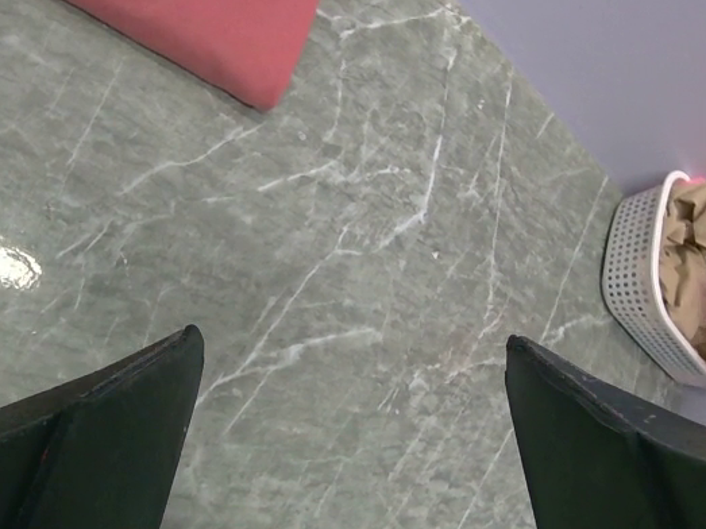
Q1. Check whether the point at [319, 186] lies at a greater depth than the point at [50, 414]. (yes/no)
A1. Yes

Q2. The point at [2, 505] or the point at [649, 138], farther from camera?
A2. point at [649, 138]

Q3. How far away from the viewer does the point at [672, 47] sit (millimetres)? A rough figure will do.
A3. 563

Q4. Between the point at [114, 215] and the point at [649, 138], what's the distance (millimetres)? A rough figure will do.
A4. 654

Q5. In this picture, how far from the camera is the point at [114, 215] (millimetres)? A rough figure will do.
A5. 351

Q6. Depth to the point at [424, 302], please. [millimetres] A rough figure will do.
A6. 510

